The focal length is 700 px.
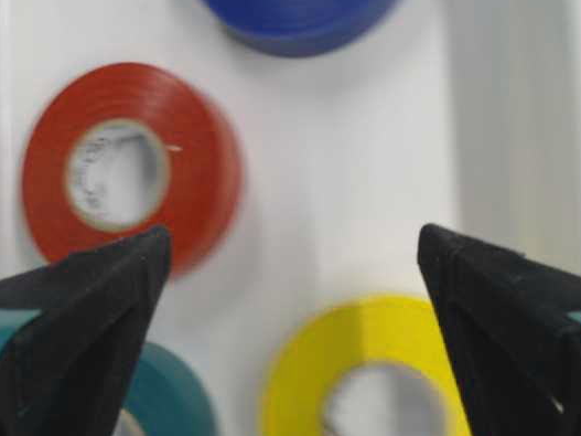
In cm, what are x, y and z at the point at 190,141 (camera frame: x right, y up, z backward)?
(-3.1, 2.4, -21.8)

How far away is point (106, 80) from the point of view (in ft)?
0.742

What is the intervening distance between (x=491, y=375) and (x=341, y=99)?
117 mm

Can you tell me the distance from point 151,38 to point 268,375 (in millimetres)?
121

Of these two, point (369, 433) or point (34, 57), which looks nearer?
point (369, 433)

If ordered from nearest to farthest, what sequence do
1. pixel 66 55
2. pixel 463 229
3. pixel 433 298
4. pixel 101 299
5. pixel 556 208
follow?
pixel 101 299 → pixel 433 298 → pixel 556 208 → pixel 463 229 → pixel 66 55

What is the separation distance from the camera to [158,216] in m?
0.219

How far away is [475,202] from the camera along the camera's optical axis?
0.700ft

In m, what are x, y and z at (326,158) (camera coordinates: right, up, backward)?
(0.012, 0.019, -0.225)

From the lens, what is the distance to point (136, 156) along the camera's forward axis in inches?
9.44

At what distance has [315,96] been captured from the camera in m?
0.227

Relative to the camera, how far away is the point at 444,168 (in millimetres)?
216

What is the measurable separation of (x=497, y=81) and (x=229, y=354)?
0.392 feet

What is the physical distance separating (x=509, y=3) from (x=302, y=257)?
0.099 m

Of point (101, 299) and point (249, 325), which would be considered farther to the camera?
point (249, 325)

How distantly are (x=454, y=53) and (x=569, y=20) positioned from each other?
3.8 cm

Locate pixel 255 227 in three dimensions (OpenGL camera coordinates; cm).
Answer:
(-1.2, -0.3, -22.9)

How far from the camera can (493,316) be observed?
11.4cm

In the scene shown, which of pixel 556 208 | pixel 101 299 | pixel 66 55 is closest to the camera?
pixel 101 299

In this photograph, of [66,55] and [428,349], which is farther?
[66,55]

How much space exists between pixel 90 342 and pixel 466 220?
12.6cm

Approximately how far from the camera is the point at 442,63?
0.218m

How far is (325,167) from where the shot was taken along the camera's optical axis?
22.5 cm
